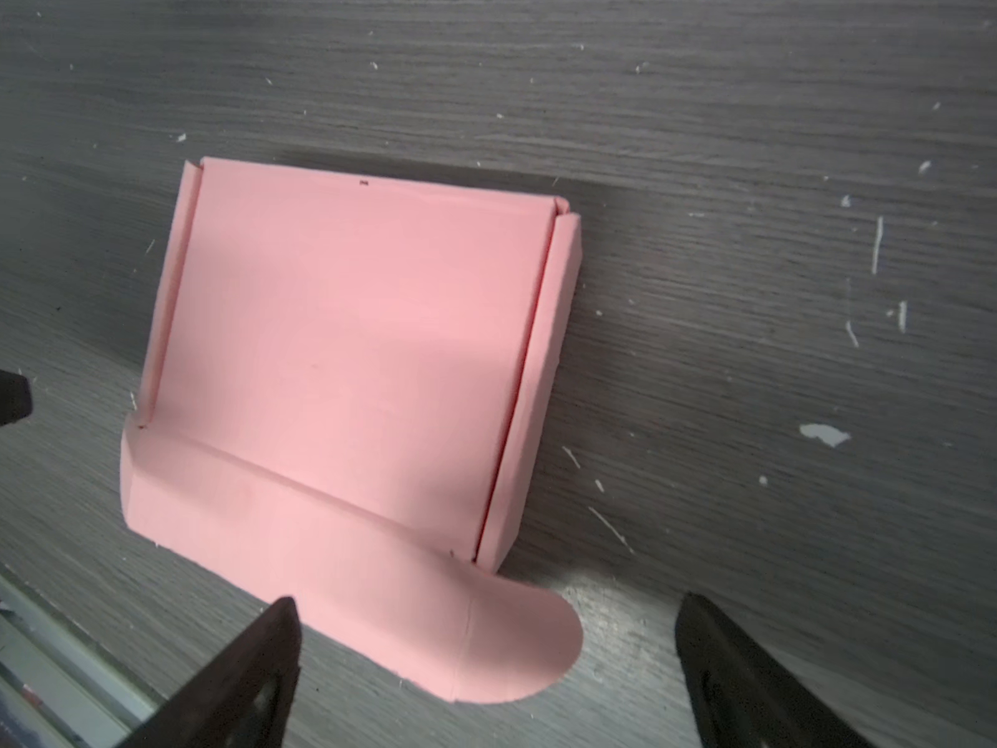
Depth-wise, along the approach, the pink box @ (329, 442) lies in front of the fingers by 0.050 m.
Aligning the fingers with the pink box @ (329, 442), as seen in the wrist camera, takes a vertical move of 0.009 m up.
